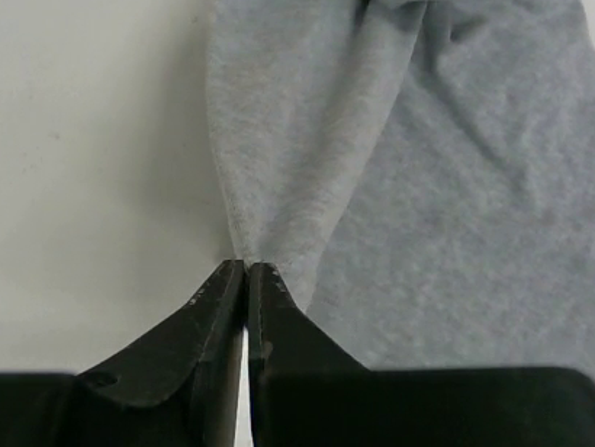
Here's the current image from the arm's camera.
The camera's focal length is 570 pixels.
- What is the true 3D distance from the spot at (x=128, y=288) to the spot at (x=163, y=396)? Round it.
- ~8 in.
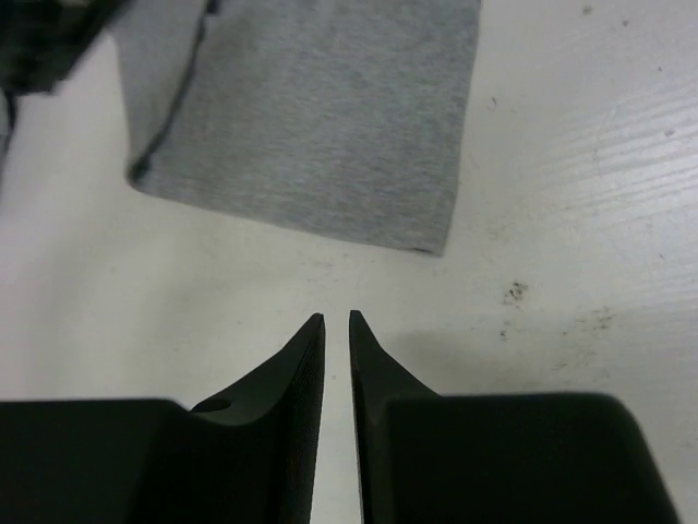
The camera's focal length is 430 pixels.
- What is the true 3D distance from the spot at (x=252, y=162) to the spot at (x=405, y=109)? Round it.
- ~4 in.
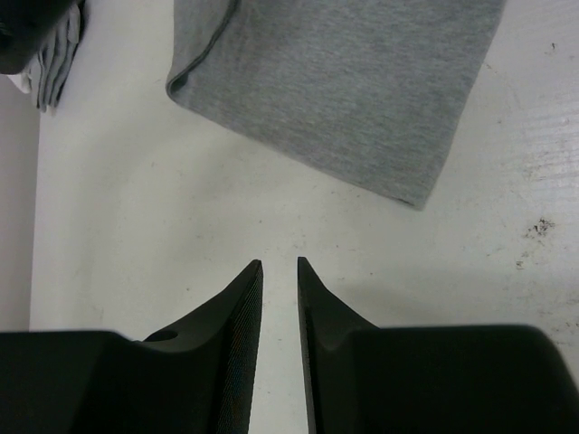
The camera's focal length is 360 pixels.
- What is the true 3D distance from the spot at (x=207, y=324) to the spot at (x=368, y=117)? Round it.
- ~7 in.
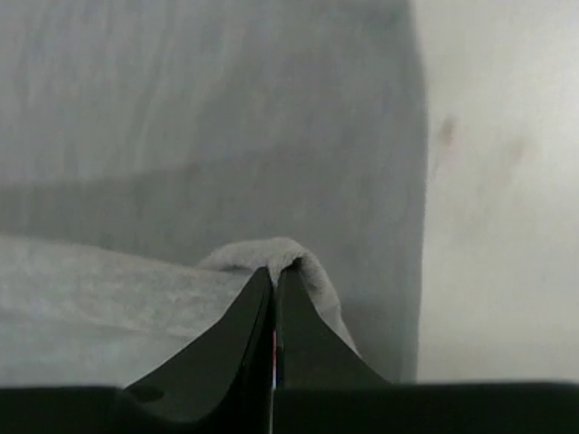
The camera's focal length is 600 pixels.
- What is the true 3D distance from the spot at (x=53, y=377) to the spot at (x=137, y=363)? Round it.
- ~3 in.
